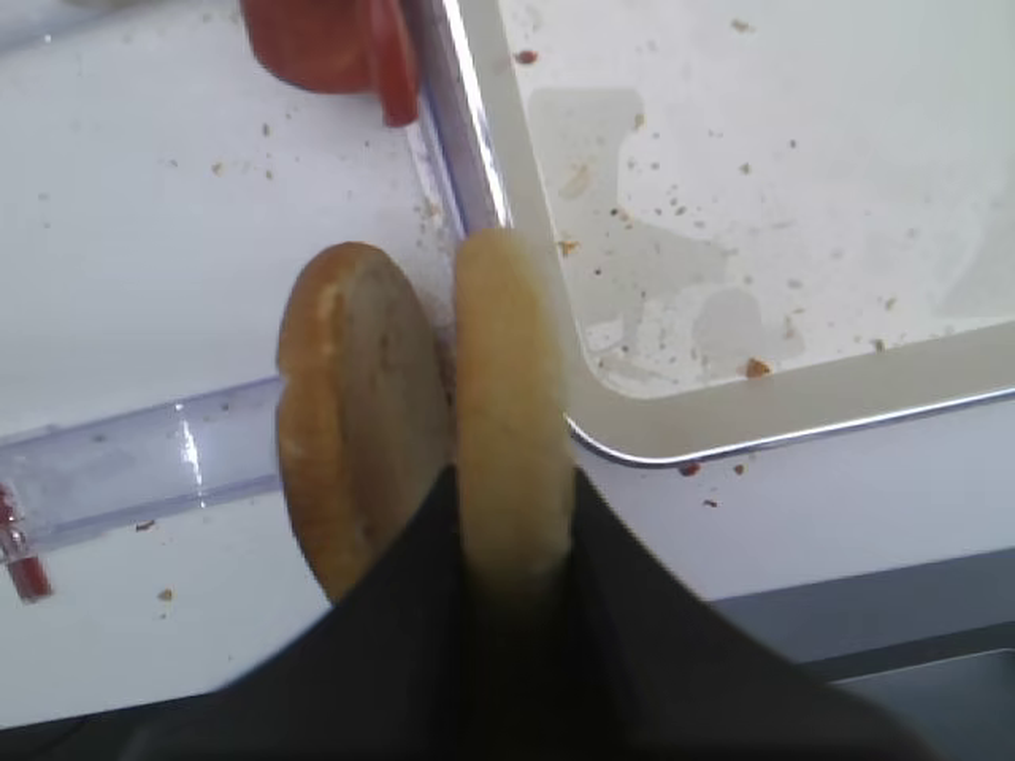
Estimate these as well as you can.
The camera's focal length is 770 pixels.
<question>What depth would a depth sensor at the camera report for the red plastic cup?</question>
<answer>177 mm.</answer>
